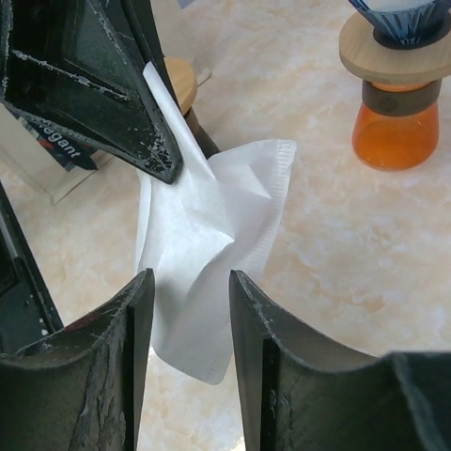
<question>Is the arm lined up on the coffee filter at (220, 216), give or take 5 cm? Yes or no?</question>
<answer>yes</answer>
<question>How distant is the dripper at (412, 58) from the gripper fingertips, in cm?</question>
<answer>Estimated at 28.4 cm.</answer>
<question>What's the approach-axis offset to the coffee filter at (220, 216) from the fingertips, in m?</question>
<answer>It's 0.018 m.</answer>
